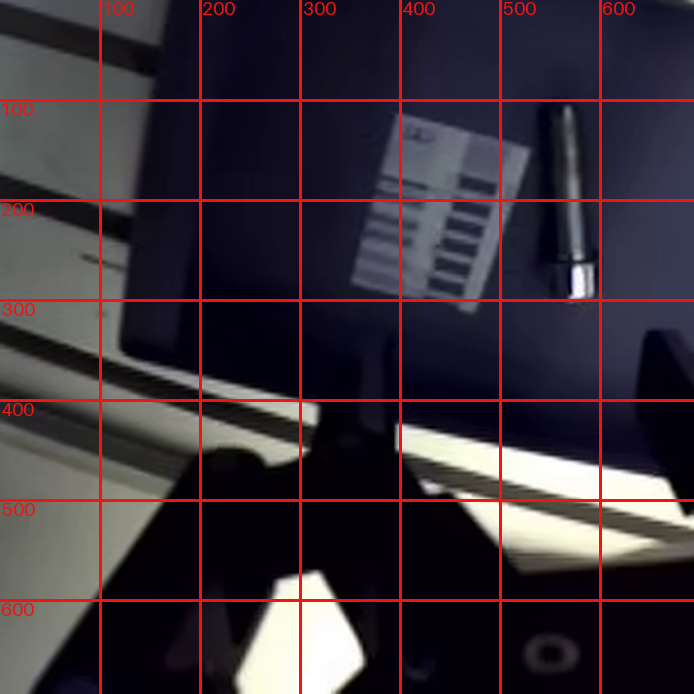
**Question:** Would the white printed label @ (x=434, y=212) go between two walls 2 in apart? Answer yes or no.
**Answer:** Yes

